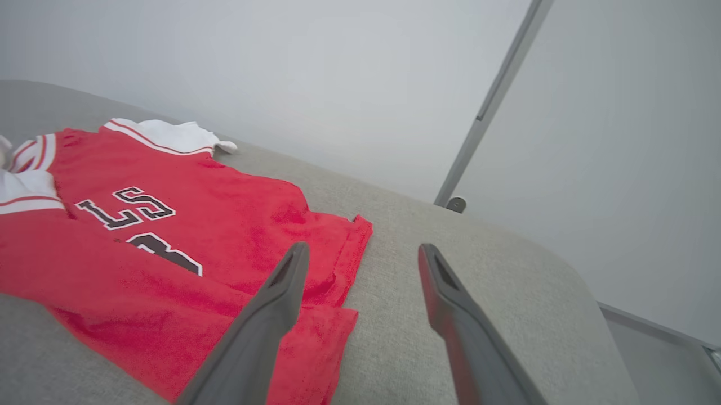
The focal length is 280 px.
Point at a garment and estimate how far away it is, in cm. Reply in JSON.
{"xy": [148, 305], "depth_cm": 20.1}
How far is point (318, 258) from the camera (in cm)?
25.6
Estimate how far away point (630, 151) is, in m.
0.447
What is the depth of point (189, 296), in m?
0.205
